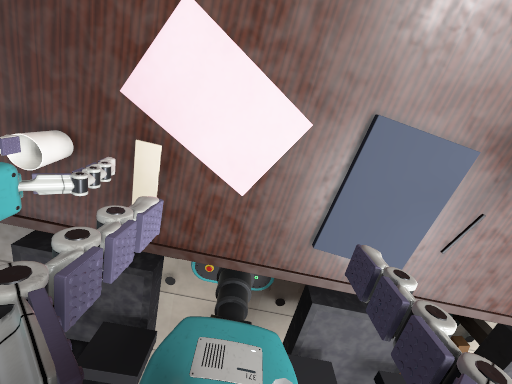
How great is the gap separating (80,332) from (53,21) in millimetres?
1202

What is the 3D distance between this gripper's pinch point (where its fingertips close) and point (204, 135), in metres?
0.46

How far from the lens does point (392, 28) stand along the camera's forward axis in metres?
0.49

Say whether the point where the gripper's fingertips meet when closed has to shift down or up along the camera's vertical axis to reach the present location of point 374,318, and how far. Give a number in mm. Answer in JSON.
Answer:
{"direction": "down", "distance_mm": 32}

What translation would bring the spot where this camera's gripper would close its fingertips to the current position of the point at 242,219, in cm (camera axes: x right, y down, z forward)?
(-3.7, 4.5, 49.5)

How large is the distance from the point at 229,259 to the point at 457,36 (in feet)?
2.36

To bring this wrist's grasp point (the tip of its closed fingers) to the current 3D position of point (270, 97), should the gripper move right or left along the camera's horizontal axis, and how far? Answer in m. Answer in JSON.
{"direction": "right", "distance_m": 0.030}

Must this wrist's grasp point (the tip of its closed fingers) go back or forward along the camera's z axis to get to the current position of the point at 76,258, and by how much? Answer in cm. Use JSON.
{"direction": "back", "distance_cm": 6.5}

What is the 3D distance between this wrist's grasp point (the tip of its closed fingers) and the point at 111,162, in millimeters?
274

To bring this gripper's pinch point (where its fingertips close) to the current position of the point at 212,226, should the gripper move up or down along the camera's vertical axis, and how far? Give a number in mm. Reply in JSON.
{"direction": "down", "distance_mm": 64}

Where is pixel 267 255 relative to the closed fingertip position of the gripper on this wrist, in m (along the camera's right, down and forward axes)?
(0.031, 0.150, 0.535)

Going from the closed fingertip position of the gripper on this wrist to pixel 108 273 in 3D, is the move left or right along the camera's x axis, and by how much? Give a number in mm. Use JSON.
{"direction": "left", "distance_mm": 62}

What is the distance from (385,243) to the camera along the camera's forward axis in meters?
0.64

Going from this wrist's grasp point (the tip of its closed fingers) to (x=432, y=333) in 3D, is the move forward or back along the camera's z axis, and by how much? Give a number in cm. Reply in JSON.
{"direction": "back", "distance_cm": 6.0}

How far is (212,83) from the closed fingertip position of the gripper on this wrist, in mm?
467

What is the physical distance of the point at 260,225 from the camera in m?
0.65

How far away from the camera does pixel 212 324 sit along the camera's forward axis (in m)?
0.71

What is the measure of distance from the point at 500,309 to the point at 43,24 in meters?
1.39

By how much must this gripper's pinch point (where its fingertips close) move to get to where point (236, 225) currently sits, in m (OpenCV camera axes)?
(-0.053, 0.061, 0.502)

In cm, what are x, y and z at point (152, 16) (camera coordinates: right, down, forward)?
(-20.5, -34.8, 48.3)
